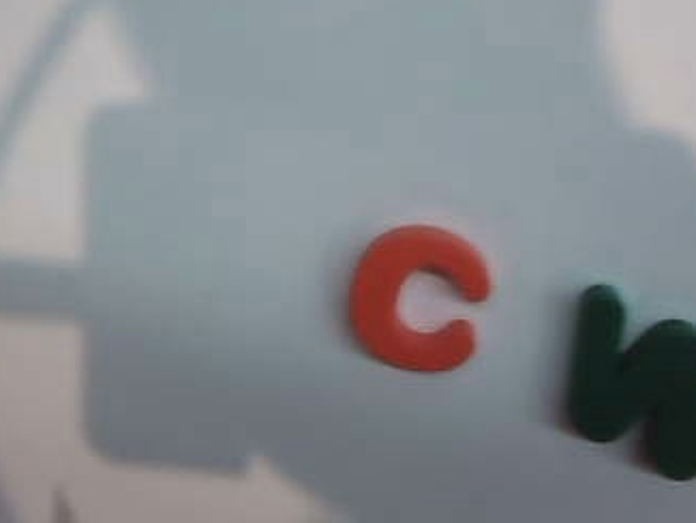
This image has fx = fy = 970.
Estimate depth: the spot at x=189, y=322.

about 169 mm

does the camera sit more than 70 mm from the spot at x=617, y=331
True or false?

true

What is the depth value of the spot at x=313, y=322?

about 166 mm

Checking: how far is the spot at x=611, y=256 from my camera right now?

about 158 mm

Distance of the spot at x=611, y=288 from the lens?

about 159 mm

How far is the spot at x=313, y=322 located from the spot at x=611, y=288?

about 49 mm

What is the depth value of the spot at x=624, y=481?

about 167 mm

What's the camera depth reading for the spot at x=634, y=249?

about 157 mm

